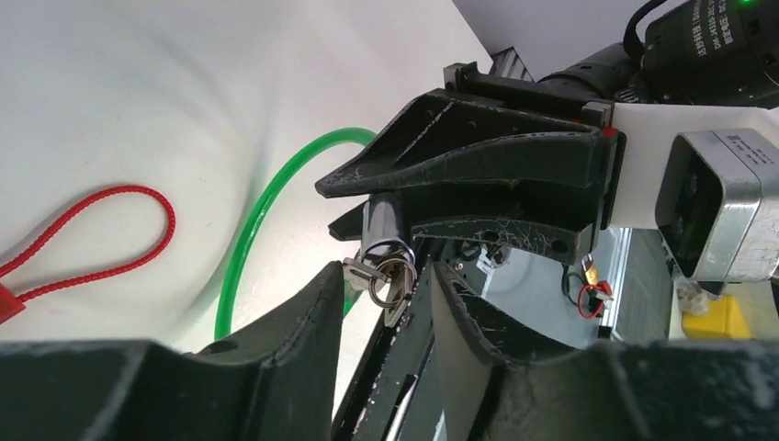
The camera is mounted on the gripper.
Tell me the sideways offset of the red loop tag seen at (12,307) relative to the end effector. Left 23.5 cm.
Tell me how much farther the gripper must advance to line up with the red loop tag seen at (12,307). About 3.4 cm.
